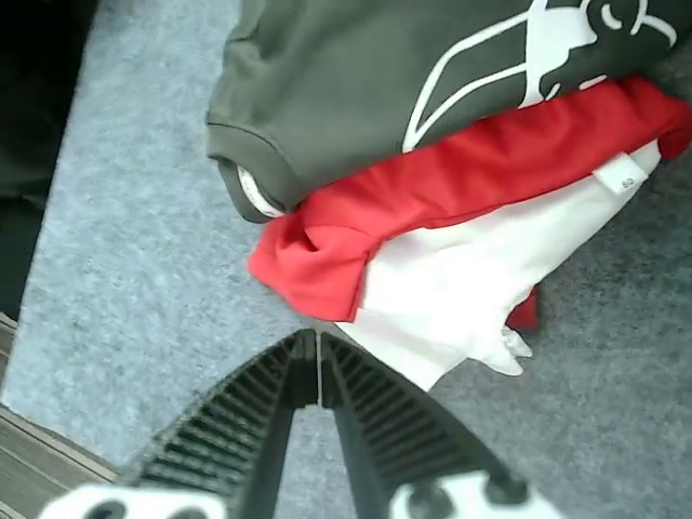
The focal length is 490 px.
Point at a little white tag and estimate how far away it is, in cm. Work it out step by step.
Pixel: (621, 173)
Edges: (609, 162), (634, 187)
Apparent span = sqrt((634 - 609)**2 + (187 - 162)**2) = 35 px
Physical span ~ 1.5 cm
Depth = focal length * physical span / apparent span = 490 * 1.5 / 35 = 21.0 cm
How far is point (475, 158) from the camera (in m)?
0.22
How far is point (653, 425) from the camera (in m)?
0.25
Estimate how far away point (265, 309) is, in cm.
31.7
